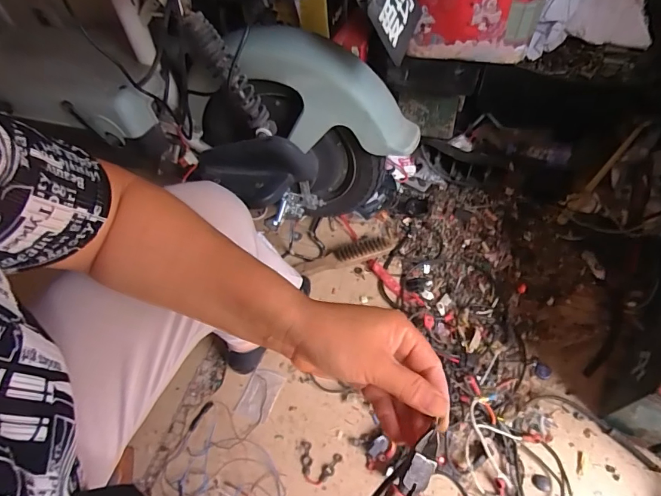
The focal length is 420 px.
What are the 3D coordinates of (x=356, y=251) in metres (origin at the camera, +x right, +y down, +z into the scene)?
(0.059, 0.009, 0.934)

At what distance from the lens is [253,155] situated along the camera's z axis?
0.729m

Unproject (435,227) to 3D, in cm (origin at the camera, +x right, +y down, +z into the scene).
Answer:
(24.7, -4.8, 97.5)

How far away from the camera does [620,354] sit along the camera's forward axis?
783mm

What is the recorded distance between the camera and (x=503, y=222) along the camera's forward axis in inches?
37.95

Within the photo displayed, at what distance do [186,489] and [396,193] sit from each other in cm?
75.1

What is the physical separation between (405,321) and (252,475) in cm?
54.1

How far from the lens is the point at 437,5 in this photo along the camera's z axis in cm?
68.7

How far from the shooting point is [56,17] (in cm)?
104.1

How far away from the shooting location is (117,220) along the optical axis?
0.334 meters

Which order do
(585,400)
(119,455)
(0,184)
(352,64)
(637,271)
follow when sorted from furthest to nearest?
(637,271), (585,400), (352,64), (119,455), (0,184)

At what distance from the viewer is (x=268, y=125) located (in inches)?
28.00

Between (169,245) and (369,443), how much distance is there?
0.551 meters

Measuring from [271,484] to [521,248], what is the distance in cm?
70.1

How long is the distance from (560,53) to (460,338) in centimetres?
68.7

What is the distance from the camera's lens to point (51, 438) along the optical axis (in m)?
0.271

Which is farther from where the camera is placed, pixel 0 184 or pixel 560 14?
pixel 560 14

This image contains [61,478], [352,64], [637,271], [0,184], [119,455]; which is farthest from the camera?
[637,271]

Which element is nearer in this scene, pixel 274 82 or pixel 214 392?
pixel 274 82

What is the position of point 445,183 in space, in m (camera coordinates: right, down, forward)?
(0.282, -0.157, 1.020)

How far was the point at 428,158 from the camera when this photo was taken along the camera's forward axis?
1.019 metres

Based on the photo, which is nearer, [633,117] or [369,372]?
[369,372]

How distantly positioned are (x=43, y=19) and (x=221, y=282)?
1.142m
